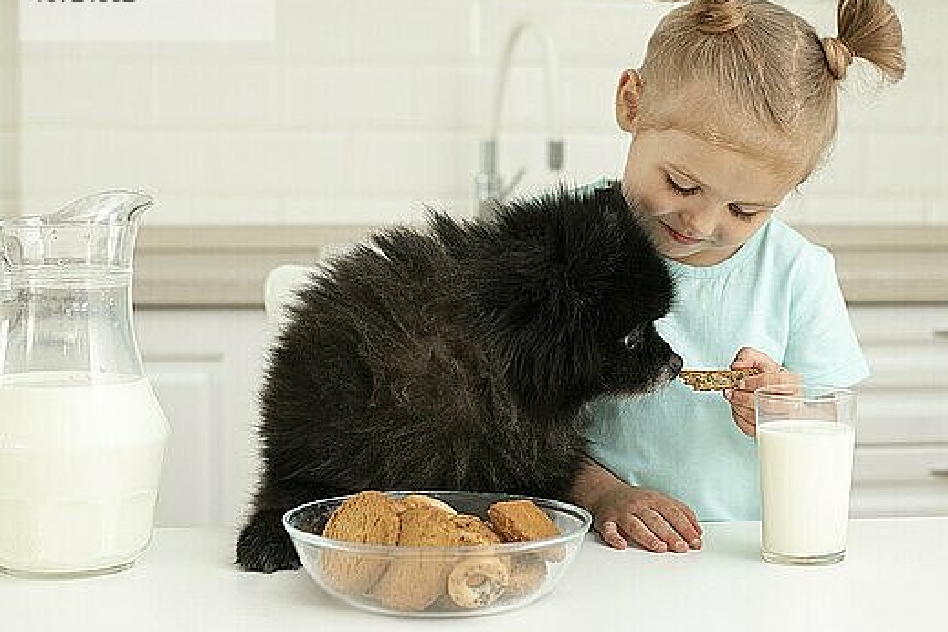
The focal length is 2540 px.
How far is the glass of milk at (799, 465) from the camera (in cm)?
187.5
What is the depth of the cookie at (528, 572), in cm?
171.3
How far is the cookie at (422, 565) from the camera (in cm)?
169.8
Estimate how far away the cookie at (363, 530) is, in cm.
171.7
